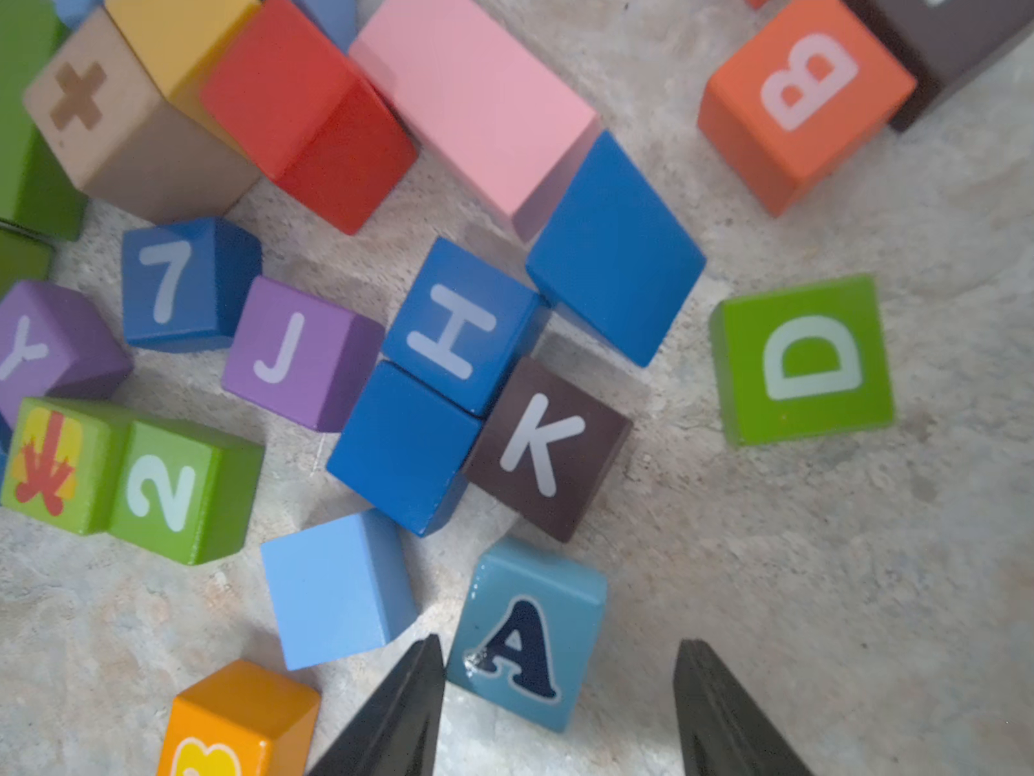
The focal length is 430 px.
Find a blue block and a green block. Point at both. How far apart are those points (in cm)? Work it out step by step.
Blue block: pixel (531, 618), depth ≈ 9.4 cm
Green block: pixel (802, 376), depth ≈ 9.1 cm
Gap in the image plane ≈ 7.5 cm
Depth gap = 9.4 − 9.1 = 0.3 cm
Total distance = √(gap in the image plane² + depth gap²) = √(7.5² + 0.3²) = 7.5 cm
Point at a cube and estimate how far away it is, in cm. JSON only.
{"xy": [337, 577], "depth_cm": 10.7}
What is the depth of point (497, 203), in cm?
10.2
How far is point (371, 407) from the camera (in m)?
0.106
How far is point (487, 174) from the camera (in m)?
0.102
